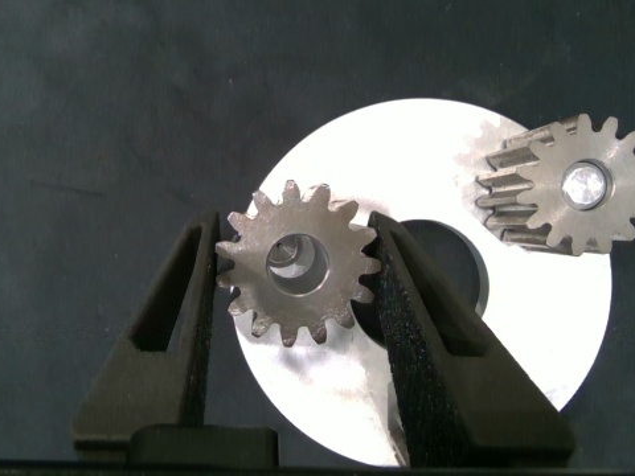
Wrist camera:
### Need the closer of the small silver planetary gear and the white carrier disc to the camera.
small silver planetary gear

